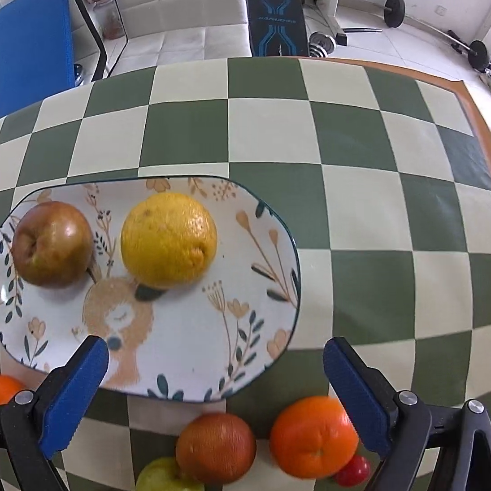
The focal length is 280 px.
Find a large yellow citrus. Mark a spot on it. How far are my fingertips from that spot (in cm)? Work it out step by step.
Where the fingertips would meet: at (216, 337), depth ~ 12.9 cm
Large yellow citrus: at (168, 238), depth ~ 15.1 cm
Forward = object depth - fingertip depth = 15.1 - 12.9 = 2.2 cm
Right of the fingertips ~ -2.6 cm
Down from the fingertips ~ -4.9 cm
Straight-line distance = sqrt(forward**2 + right**2 + down**2) = sqrt(2.2**2 + (-2.6)**2 + (-4.9)**2) = 6.0 cm
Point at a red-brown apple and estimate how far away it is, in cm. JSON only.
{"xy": [53, 244], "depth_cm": 16.2}
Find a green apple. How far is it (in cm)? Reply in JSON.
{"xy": [168, 488], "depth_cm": 14.4}
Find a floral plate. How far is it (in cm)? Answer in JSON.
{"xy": [262, 298], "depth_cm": 19.0}
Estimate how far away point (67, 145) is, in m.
0.248
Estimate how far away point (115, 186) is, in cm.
20.3
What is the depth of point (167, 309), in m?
0.201
